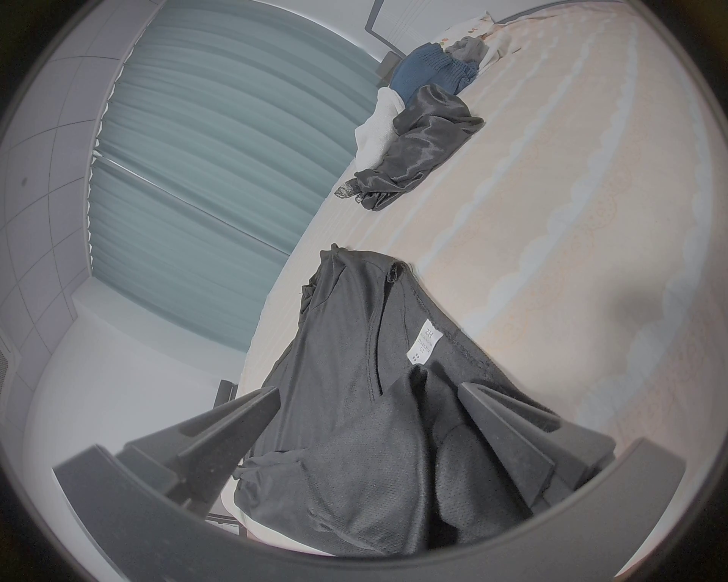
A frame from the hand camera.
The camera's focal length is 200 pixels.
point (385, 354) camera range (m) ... 0.165
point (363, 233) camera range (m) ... 0.325
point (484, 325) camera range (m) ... 0.106
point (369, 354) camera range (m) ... 0.176
